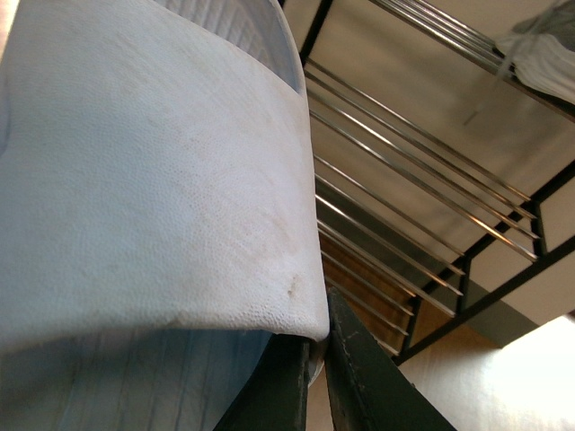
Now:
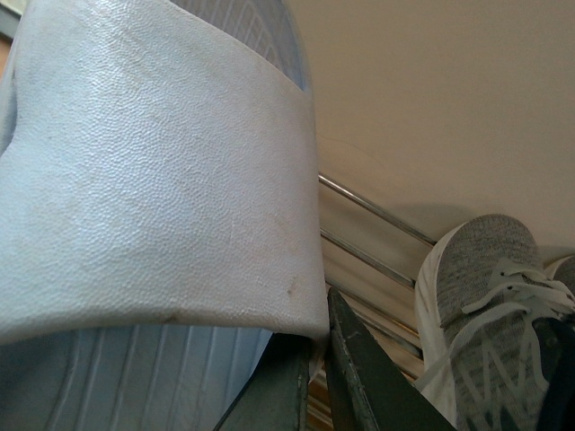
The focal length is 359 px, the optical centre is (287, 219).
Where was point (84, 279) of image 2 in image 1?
moved
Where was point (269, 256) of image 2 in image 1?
moved
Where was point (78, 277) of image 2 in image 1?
moved
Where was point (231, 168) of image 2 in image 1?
moved
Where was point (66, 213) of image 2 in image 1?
moved
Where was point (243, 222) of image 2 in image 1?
moved
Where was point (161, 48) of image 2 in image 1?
moved
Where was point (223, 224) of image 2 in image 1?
moved
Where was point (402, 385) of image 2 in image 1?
on the gripper
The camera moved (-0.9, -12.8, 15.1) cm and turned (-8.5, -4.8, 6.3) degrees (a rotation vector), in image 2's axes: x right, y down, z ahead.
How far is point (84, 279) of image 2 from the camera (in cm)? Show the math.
In image 1: it moved, so can't triangulate
Estimated depth ≈ 5.4 cm
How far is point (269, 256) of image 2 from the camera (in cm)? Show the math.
In image 1: it moved, so can't triangulate
Estimated depth ≈ 7.1 cm
